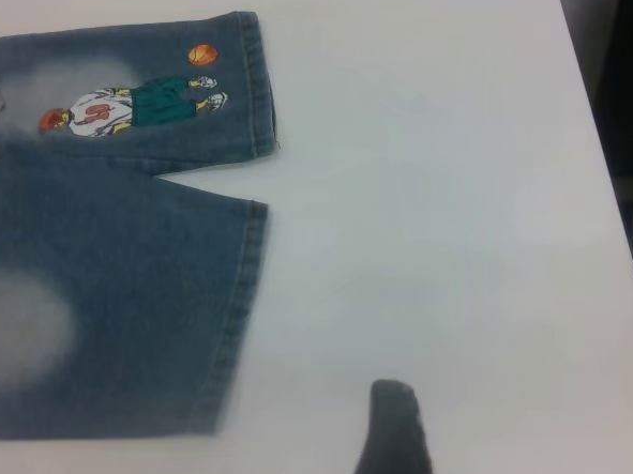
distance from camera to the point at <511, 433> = 0.407 m
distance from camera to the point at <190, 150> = 0.559 m
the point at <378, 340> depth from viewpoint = 0.448 m
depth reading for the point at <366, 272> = 0.479 m
